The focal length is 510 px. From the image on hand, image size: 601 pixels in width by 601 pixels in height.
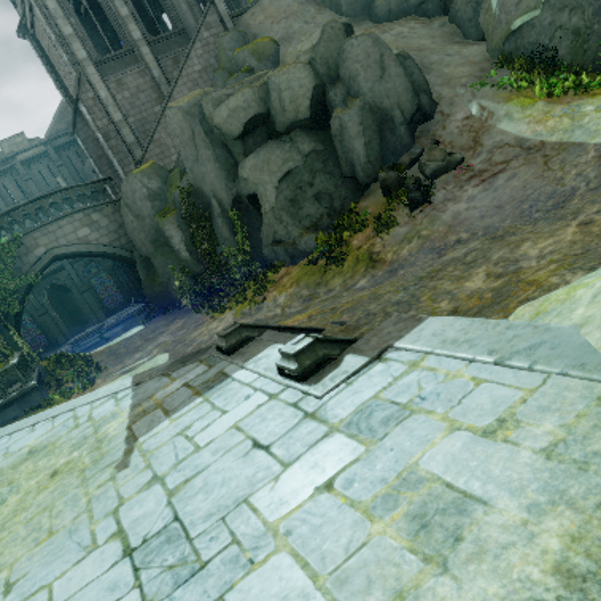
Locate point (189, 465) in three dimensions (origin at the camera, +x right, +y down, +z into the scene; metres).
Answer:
(-1.27, 1.92, 5.81)

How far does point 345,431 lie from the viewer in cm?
483

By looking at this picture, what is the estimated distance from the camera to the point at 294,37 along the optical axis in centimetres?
2585

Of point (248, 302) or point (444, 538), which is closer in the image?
point (444, 538)

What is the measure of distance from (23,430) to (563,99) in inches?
709

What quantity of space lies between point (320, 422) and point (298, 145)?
16131 millimetres

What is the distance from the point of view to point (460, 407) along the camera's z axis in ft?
14.1

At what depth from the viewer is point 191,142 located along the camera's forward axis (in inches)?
885

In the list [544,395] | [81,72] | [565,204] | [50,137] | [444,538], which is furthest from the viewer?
[50,137]

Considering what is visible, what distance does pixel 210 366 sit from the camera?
9121 millimetres

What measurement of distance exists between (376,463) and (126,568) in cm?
246

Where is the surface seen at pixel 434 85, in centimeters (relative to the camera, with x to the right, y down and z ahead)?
(502, -793, 1933)

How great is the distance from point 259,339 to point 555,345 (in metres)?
5.52

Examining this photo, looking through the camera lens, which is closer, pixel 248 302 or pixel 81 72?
pixel 248 302

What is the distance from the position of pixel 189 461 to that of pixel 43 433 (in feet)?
20.5

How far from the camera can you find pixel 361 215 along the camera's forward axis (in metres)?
17.9

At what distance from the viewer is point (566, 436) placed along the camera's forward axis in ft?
11.1

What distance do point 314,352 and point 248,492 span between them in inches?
88.2

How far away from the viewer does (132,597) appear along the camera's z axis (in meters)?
4.05

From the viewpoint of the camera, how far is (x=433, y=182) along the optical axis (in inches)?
657

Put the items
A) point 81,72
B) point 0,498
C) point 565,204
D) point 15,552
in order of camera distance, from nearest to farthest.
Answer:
1. point 15,552
2. point 0,498
3. point 565,204
4. point 81,72

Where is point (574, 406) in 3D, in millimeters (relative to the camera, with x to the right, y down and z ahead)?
(1998, 778, 3626)

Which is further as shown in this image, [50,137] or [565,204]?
[50,137]
